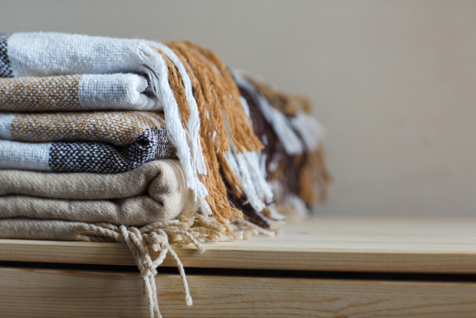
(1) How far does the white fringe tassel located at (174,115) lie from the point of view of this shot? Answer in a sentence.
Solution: Relative to the camera, the white fringe tassel located at (174,115) sits at a depth of 24.6 centimeters.
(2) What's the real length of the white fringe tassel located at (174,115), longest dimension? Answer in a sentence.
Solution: The actual length of the white fringe tassel located at (174,115) is close to 9.3 centimeters.
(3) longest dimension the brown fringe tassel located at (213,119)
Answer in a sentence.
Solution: The estimate for the length of the brown fringe tassel located at (213,119) is 10.3 centimeters.
